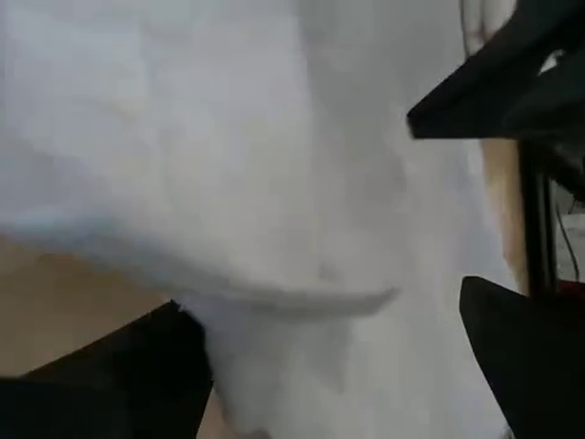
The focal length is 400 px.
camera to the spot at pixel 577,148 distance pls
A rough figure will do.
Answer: 6 in
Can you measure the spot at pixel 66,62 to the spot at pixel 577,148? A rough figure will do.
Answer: 8 in
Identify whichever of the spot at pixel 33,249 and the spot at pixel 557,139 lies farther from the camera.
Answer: The spot at pixel 557,139
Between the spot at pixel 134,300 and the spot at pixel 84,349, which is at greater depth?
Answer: The spot at pixel 134,300
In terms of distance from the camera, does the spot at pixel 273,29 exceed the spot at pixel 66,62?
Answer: Yes
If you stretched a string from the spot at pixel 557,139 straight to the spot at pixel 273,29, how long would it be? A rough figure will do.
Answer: 5 in
